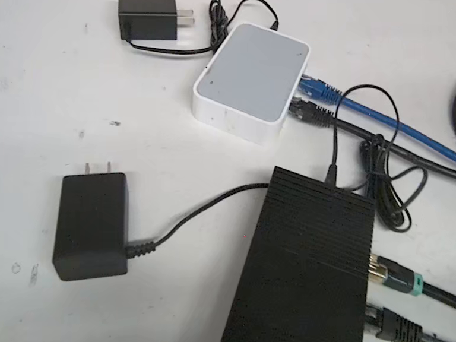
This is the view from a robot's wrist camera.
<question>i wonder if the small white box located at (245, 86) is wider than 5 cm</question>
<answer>yes</answer>
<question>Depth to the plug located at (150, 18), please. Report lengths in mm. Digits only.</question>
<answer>338</answer>
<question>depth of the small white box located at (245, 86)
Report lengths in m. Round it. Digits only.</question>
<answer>0.30</answer>
